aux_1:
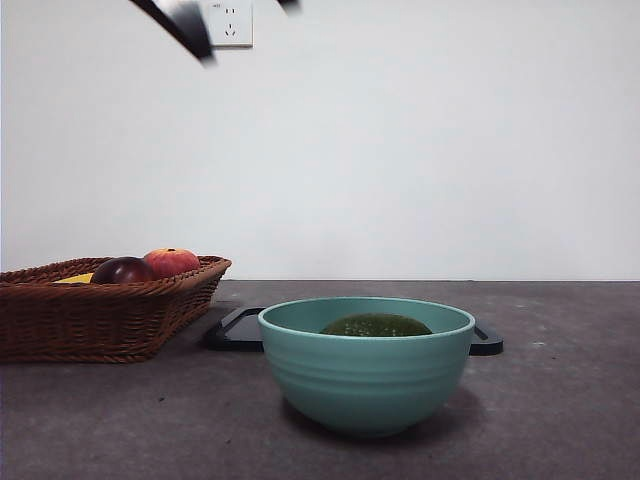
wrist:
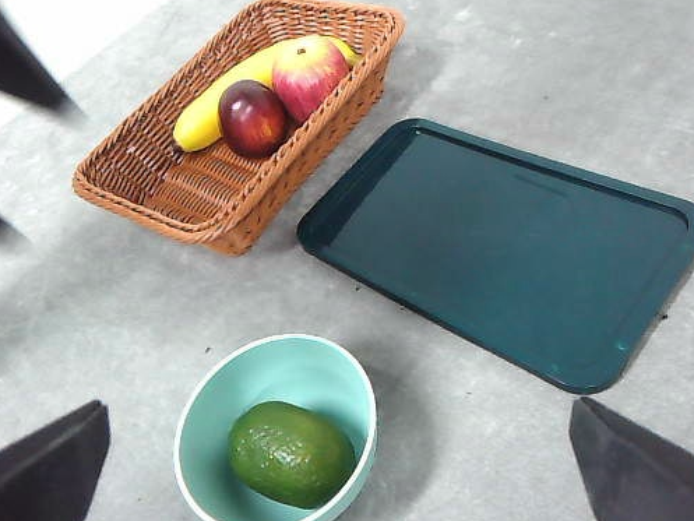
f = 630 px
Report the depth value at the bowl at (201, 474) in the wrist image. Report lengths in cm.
35.7

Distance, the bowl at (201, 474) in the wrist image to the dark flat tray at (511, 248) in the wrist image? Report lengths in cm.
25.6

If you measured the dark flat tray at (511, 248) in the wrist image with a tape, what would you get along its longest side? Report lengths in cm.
26.9

